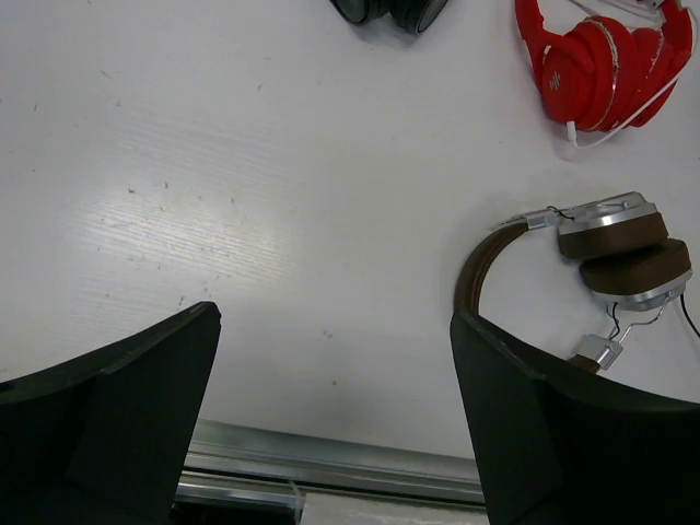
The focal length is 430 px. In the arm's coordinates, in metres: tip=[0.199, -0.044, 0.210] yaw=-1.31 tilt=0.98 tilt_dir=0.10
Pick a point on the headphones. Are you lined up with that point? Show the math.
Headphones: pixel (636, 268)
Spot straight below the gripper: (284, 305)
Offset right in the picture ~ 0.278 m
Offset up in the picture ~ 0.032 m
Picture right, in the arm's axes = (cos(yaw), sin(yaw)) = (cos(-1.31), sin(-1.31)) = (0.258, -0.966)
Picture up, in the arm's axes = (-sin(yaw), cos(yaw)) = (0.966, 0.258)
Move = offset right * picture right + offset up * picture up = 0.278 * (0.258, -0.966) + 0.032 * (0.966, 0.258) = (0.103, -0.260) m
Goal = tip + move = (0.199, -0.044) + (0.103, -0.260) = (0.302, -0.304) m
Length of the move = sqrt(0.103**2 + (-0.260)**2) = 0.280 m
Lined up (within 0.02 m)? 0.280 >= 0.02, so no
